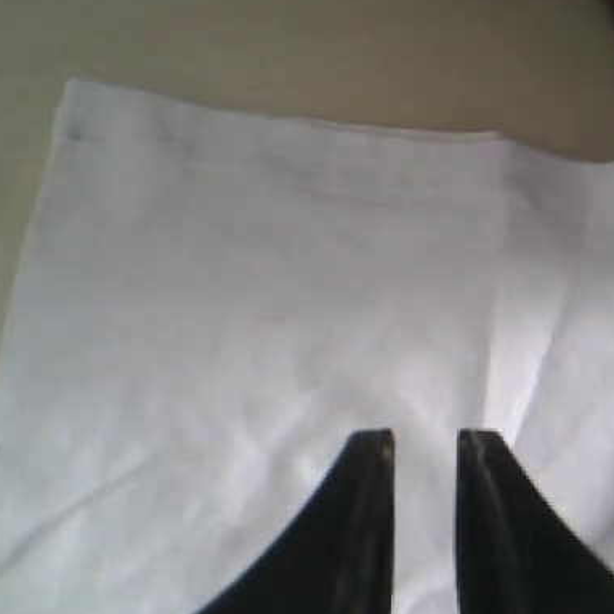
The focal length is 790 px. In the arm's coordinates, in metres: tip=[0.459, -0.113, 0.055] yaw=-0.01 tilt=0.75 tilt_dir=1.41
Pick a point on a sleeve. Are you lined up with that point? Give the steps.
Sleeve: pixel (332, 282)
Going straight down, the gripper lands at: (384, 528)
Gap right in the image ≈ -0.016 m
Gap up in the image ≈ 0.065 m
Image right, in the arm's axes = (cos(yaw), sin(yaw)) = (cos(-0.01), sin(-0.01)) = (1.000, -0.010)
Image up, in the arm's axes = (-sin(yaw), cos(yaw)) = (0.010, 1.000)
Move = gap right × image right + gap up × image up = -0.016 × (1.000, -0.010) + 0.065 × (0.010, 1.000) = (-0.015, 0.065) m
Goal = tip + move = (0.459, -0.113) + (-0.015, 0.065) = (0.444, -0.048) m
Distance to move = √((-0.015)² + 0.065²) = 0.067 m
Lined up (within 0.02 m)? 0.067 ≥ 0.02, so no
